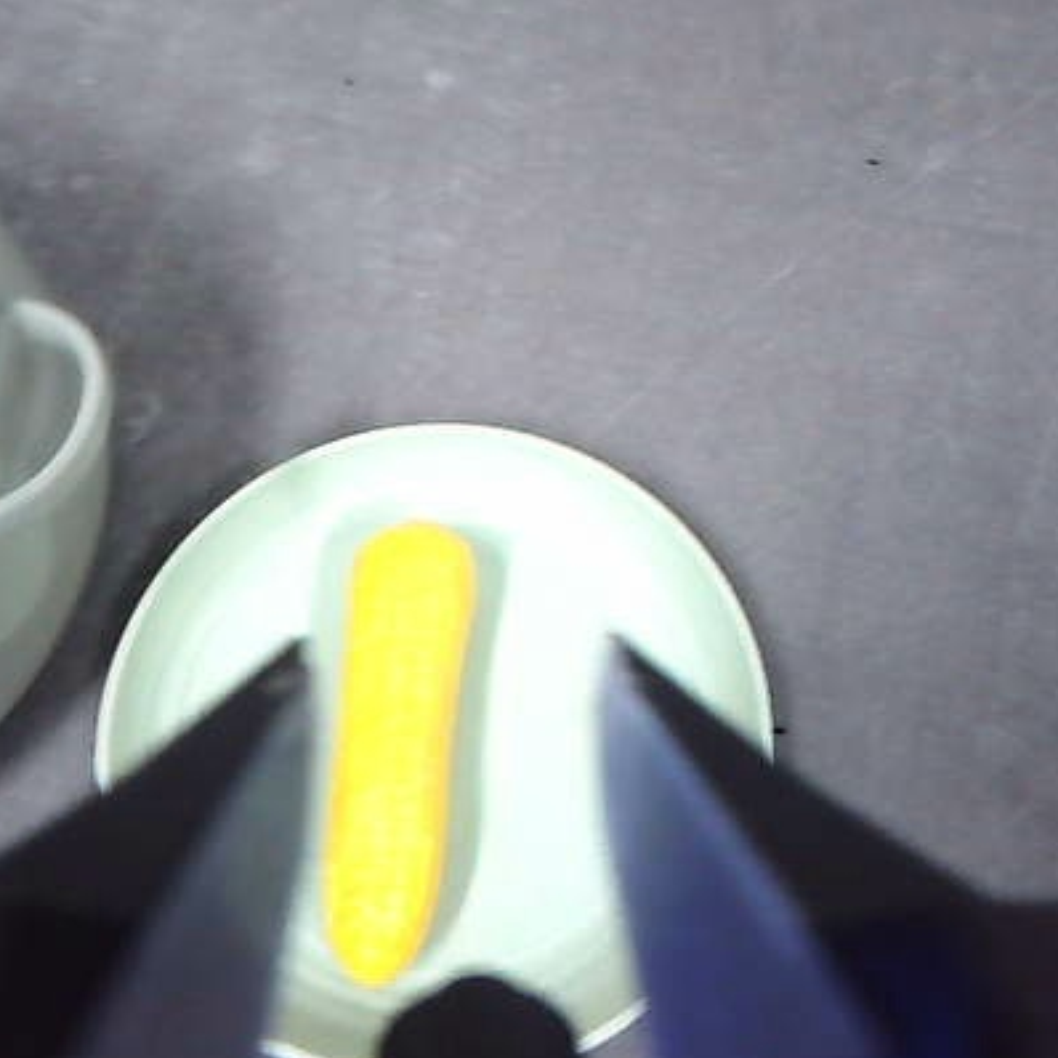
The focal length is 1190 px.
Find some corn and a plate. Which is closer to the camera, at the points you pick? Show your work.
Corn: pixel (413, 586), depth ≈ 36.5 cm
Plate: pixel (583, 556), depth ≈ 40.2 cm
Comparison: 36.5 < 40.2
Closer: corn
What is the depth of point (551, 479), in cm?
40.5
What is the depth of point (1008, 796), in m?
0.363
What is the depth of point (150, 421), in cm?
44.8
